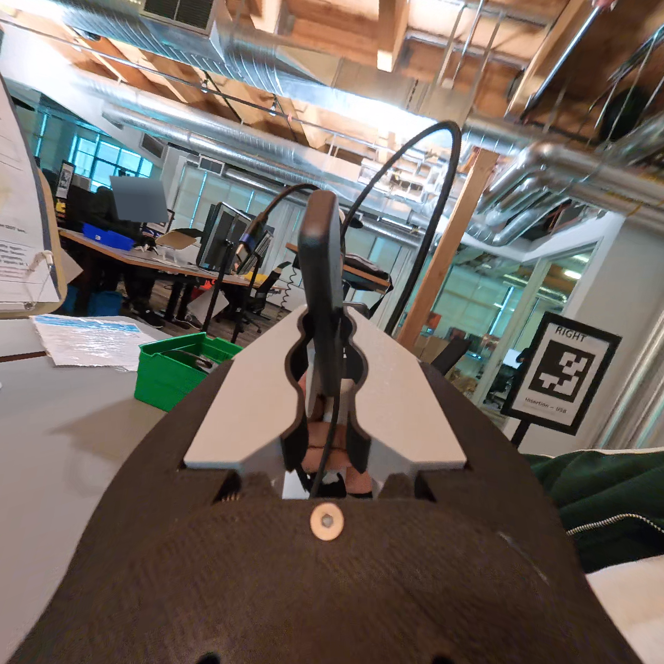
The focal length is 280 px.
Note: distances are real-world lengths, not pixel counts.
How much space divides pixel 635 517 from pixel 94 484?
0.575 metres

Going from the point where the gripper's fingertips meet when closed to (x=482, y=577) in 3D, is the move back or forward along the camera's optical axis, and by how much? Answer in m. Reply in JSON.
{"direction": "back", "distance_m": 0.109}

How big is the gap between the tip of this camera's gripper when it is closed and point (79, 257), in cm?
296.9

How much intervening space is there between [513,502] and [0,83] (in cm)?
72.2

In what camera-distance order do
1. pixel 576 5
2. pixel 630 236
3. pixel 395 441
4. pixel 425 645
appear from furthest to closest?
1. pixel 630 236
2. pixel 576 5
3. pixel 395 441
4. pixel 425 645

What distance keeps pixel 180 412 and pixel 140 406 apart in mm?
524

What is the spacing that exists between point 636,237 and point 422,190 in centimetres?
277.6

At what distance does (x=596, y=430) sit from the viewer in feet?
7.926

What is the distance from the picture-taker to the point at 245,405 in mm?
77

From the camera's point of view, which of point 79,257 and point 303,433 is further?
point 79,257

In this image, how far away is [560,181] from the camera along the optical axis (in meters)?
2.223

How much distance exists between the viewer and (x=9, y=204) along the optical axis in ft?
1.230

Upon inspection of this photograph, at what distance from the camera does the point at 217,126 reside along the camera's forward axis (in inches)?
191.66

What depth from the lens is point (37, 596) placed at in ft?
0.732

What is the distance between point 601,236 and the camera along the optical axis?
2624 millimetres

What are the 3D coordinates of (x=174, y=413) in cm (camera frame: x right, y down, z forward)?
(-4.3, 2.2, 7.5)

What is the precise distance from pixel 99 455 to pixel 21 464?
6.9 cm

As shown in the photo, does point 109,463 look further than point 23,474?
Yes

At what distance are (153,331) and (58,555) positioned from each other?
2.268ft

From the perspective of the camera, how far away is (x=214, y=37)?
2.344 metres

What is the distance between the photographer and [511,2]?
80.83 inches

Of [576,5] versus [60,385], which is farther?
[576,5]

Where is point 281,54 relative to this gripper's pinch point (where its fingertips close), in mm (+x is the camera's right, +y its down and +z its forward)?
(-424, -2327, 2195)

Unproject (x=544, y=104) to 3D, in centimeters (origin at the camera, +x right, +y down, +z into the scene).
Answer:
(188.3, -202.1, 247.3)

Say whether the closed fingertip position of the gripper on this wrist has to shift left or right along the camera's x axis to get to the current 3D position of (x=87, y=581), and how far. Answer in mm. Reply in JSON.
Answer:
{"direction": "left", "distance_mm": 40}

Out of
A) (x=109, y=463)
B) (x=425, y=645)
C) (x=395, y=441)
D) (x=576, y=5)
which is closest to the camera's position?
(x=425, y=645)

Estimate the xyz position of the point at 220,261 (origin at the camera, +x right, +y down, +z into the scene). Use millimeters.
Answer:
(-571, -363, 1430)
